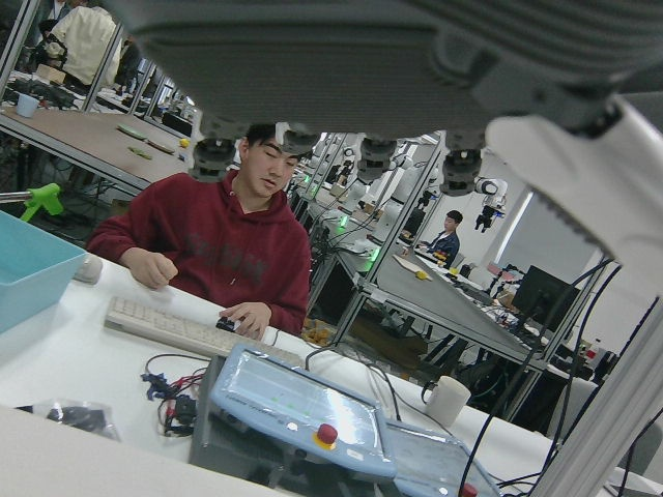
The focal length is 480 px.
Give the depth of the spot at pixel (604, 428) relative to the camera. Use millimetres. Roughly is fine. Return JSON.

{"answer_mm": 635}

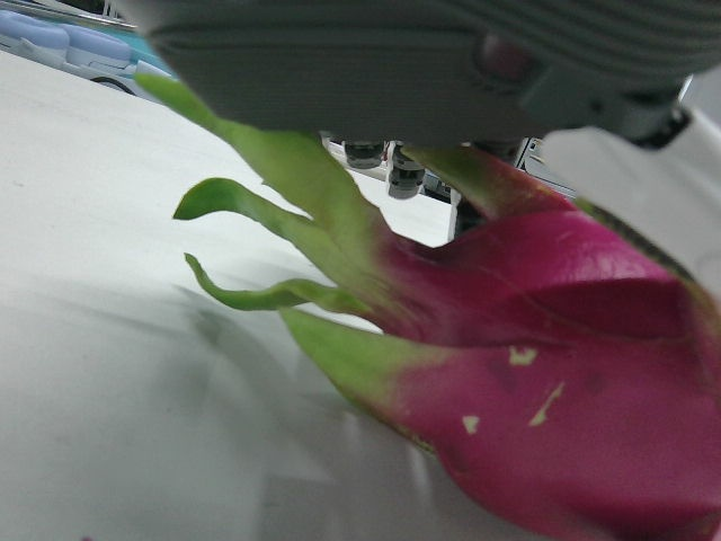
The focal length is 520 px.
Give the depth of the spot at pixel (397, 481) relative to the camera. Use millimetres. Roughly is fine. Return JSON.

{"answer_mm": 170}

